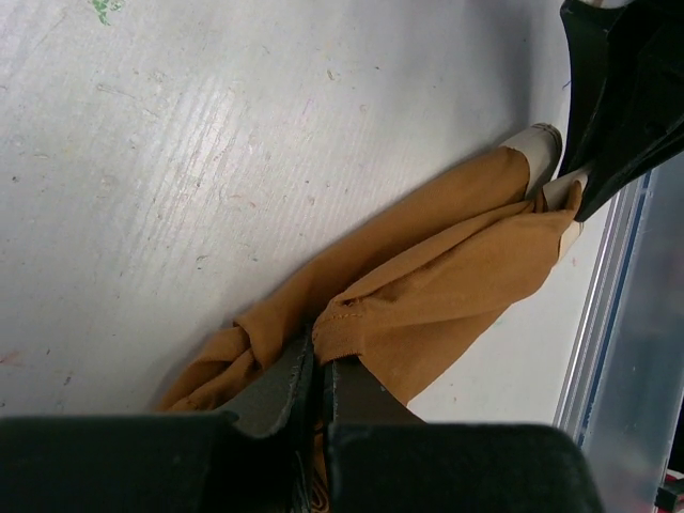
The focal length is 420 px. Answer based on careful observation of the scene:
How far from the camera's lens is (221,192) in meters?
0.124

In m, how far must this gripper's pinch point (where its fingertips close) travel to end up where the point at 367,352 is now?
0.019

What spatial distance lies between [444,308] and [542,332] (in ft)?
0.548

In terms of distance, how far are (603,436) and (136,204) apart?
1.586ft

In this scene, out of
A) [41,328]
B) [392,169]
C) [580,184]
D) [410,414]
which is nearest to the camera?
[410,414]

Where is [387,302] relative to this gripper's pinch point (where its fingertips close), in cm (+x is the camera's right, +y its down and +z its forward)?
(2.2, -0.9, 0.2)

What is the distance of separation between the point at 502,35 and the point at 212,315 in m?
0.199

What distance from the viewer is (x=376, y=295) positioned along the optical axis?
15.1 cm

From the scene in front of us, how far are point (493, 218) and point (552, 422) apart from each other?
23.0 centimetres

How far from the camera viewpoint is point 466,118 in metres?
0.201

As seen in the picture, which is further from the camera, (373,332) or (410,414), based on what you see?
(373,332)

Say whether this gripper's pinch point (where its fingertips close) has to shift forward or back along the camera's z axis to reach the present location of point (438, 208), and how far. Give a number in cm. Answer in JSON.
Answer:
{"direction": "forward", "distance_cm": 3.2}

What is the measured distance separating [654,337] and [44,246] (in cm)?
62.8

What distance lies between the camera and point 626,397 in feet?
1.521

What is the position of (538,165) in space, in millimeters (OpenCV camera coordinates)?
(98, -49, 214)

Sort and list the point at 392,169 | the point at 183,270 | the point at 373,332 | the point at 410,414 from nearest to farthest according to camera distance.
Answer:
the point at 410,414 → the point at 183,270 → the point at 373,332 → the point at 392,169

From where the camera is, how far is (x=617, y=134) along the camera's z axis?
0.585 feet

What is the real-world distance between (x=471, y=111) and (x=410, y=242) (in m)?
0.079

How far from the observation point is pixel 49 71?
0.093 meters

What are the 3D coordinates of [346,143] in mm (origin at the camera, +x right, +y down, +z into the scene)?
(-1, -43, 153)

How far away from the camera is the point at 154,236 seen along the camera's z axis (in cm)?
11.3

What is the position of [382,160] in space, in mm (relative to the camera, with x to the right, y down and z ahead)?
(13, -40, 166)

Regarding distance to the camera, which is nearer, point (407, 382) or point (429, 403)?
point (407, 382)

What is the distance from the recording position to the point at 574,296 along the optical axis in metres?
0.333

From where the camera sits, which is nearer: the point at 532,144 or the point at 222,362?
the point at 222,362

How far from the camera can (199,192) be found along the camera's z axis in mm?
119

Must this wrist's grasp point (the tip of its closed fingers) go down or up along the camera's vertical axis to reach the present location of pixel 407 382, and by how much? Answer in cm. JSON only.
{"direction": "down", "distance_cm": 2.6}
